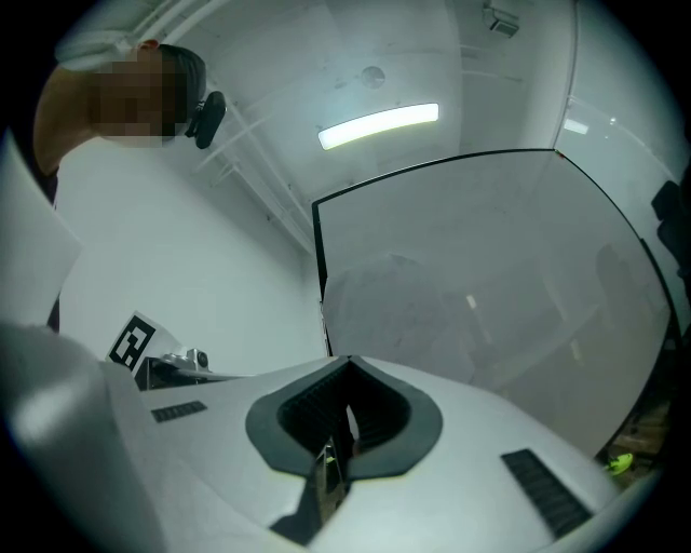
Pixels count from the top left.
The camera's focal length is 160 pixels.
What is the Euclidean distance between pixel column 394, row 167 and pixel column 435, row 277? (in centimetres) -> approximately 268.6 centimetres
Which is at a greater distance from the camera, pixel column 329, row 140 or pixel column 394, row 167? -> pixel column 394, row 167
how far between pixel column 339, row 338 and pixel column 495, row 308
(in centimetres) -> approximately 27.9 centimetres
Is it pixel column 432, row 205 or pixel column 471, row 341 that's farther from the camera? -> pixel column 432, row 205
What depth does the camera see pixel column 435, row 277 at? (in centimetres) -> approximately 28.0 centimetres
